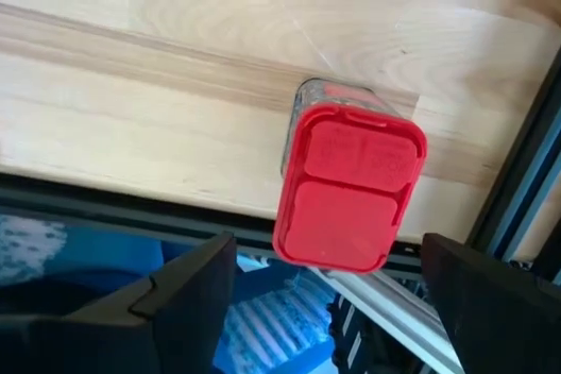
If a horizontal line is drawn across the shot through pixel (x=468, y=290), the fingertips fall above it.
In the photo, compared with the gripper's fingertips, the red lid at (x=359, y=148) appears higher.
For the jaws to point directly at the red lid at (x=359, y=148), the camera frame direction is up.
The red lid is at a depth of 12.1 centimetres.
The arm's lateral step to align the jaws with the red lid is 1.0 centimetres right.
